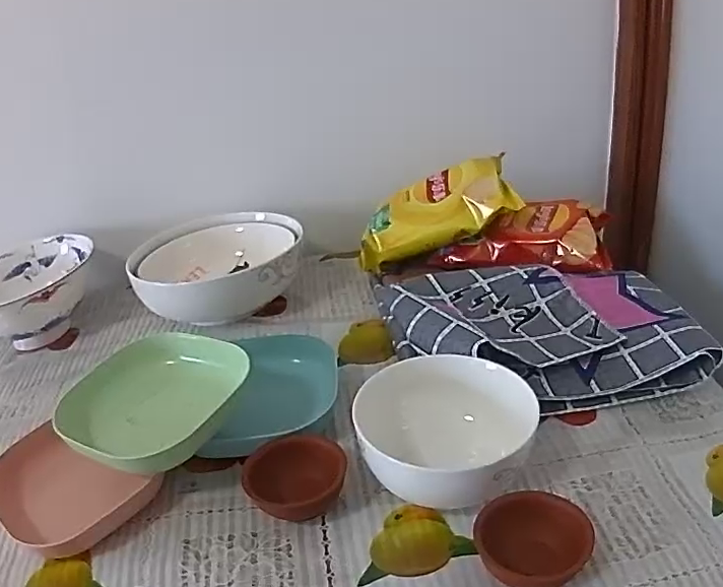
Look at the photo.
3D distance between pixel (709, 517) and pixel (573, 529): 112 millimeters
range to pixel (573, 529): 336 millimeters
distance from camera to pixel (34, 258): 721 millimeters
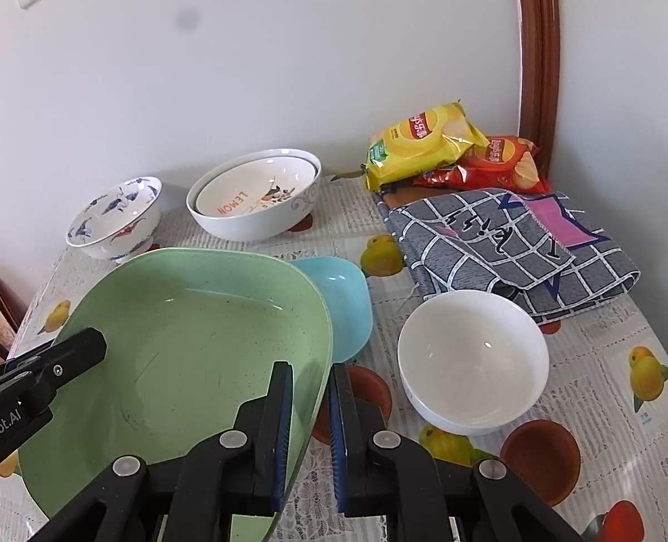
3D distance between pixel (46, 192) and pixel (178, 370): 653 millimeters
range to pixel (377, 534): 196 millimeters
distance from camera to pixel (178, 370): 137 millimeters
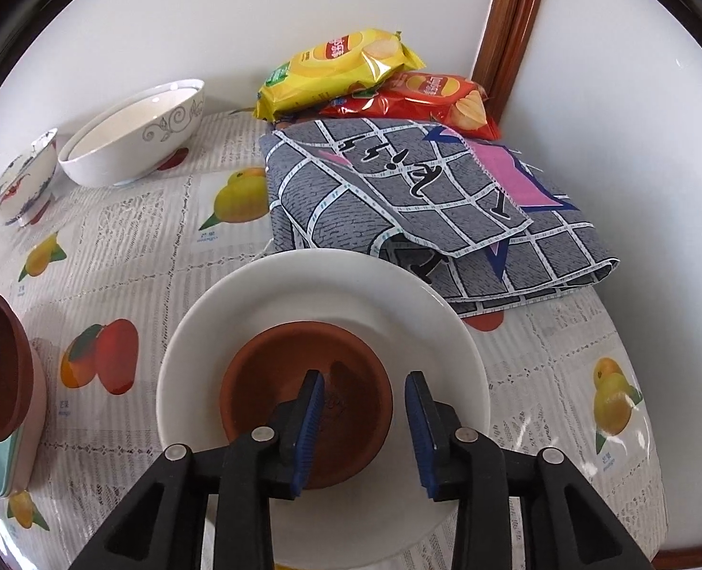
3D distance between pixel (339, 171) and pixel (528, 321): 163 millimeters
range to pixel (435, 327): 115 millimeters
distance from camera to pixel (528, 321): 182 millimeters
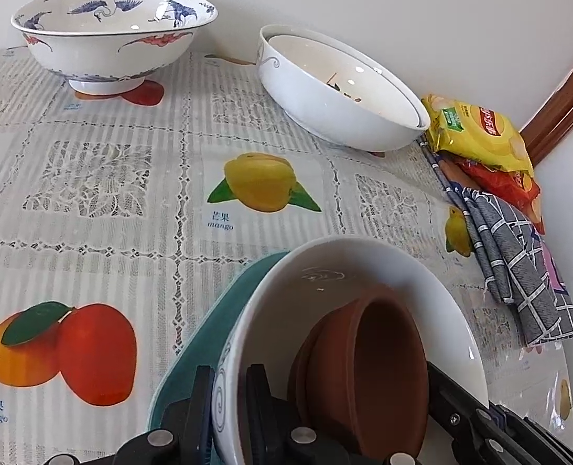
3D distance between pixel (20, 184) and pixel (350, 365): 216 millimeters
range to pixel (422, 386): 120 millimeters
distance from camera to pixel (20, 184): 157 millimeters
